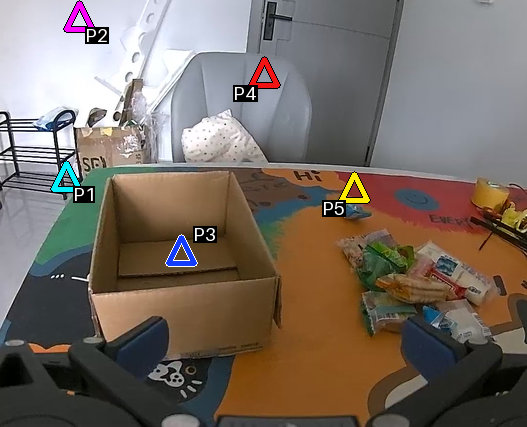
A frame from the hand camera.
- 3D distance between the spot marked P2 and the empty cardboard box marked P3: 2.0 m
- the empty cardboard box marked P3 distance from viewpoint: 0.5 m
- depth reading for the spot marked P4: 1.2 m
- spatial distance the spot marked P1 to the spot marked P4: 1.5 m
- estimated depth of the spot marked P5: 0.7 m
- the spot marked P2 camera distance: 1.7 m
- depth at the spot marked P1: 2.0 m
